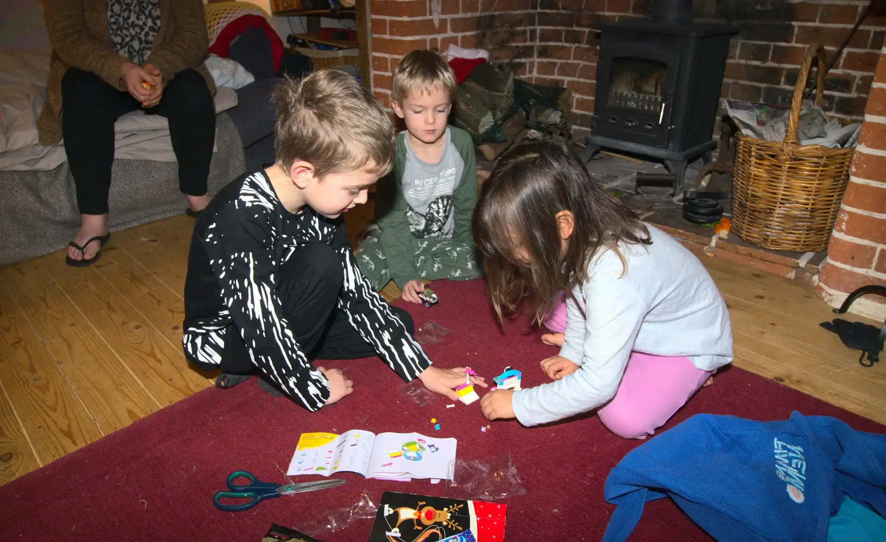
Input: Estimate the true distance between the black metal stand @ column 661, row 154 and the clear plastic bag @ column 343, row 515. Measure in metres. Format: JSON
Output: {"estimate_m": 1.71}
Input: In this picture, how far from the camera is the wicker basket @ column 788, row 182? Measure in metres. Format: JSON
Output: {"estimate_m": 1.94}
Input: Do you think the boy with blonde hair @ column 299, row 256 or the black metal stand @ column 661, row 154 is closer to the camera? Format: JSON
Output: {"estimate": "boy with blonde hair"}
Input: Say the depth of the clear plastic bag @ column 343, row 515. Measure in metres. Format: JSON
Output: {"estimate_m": 1.25}
